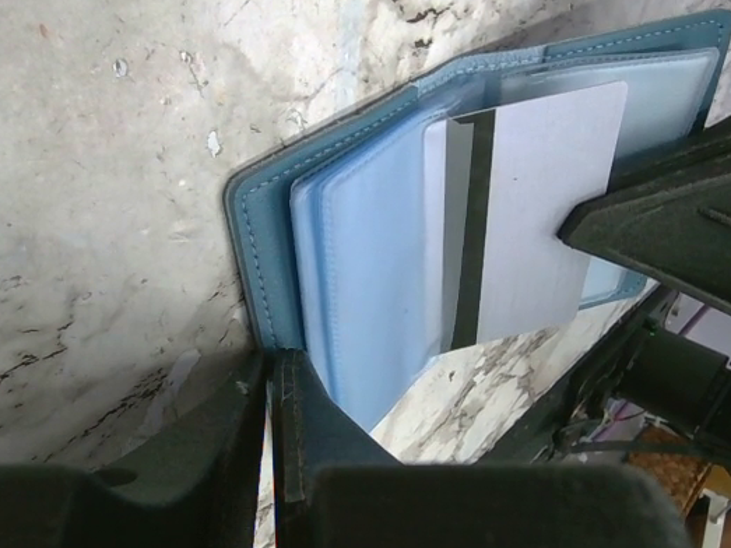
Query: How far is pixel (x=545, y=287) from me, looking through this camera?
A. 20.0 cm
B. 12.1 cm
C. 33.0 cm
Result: A. 20.0 cm
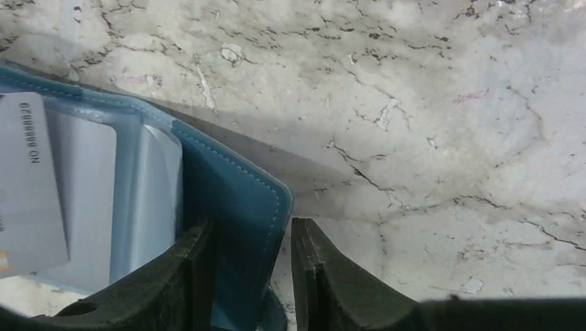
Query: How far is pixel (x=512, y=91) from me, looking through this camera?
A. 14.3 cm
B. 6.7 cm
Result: A. 14.3 cm
